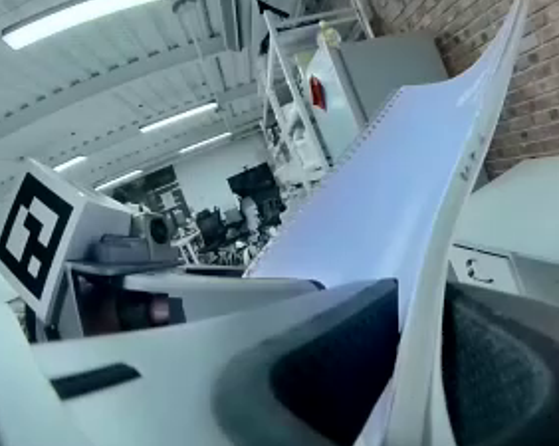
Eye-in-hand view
**i need the depth for the surface at 296,84**
It's 5.0 ft away.

**Assess if the surface at 197,306 is at a larger distance from the camera than the surface at 411,0.**
No.

**For the surface at 322,147 and the surface at 248,88, whose distance to the camera is larger?**
The surface at 248,88 is further away.

**In this picture, how far from the camera is the surface at 500,8?**
It's about 2.3 ft away.

